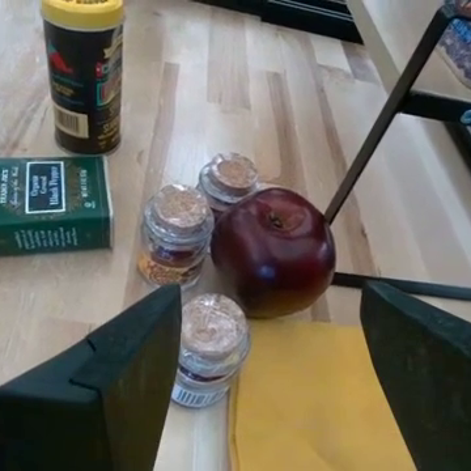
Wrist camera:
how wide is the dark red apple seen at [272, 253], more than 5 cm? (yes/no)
yes
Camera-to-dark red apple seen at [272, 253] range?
21.2 cm
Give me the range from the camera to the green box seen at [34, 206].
24.0 cm
